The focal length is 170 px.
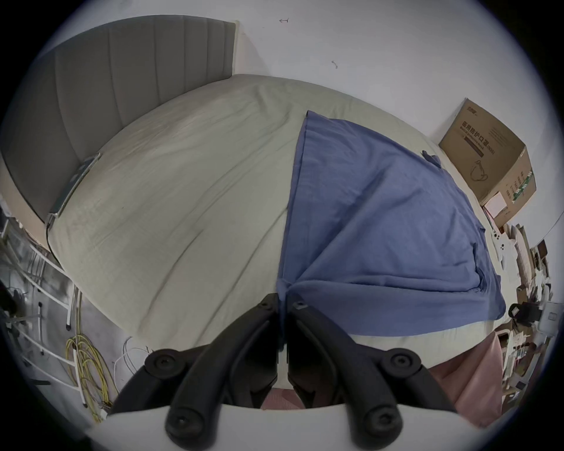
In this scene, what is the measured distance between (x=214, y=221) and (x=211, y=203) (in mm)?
25

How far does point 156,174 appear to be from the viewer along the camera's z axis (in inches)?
7.10

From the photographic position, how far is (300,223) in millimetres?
170

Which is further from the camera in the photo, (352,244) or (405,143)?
(405,143)

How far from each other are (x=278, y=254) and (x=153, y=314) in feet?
0.410

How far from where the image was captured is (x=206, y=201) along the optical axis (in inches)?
6.63

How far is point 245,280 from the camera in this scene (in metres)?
0.131

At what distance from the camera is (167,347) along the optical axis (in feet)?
0.289

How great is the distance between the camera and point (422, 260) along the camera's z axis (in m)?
0.175

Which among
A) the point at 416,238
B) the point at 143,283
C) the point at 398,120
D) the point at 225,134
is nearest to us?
the point at 143,283

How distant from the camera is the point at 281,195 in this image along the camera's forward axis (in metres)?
0.189

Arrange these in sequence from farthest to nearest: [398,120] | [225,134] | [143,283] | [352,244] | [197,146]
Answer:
[398,120]
[225,134]
[197,146]
[352,244]
[143,283]

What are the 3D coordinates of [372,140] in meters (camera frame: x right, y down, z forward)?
(0.215, -0.203, 0.325)

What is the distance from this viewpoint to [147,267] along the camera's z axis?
0.118m

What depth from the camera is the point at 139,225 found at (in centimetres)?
13.8

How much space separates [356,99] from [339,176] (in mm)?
872

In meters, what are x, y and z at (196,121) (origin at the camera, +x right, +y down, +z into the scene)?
(-0.176, -0.217, 0.273)

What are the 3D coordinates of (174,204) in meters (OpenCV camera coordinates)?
(-0.119, -0.024, 0.160)

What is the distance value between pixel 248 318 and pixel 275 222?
0.105 meters

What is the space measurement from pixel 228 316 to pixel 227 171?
0.167 metres

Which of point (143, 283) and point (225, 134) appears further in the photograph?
point (225, 134)

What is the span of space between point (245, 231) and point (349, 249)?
0.347 feet

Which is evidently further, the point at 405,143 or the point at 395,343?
the point at 405,143
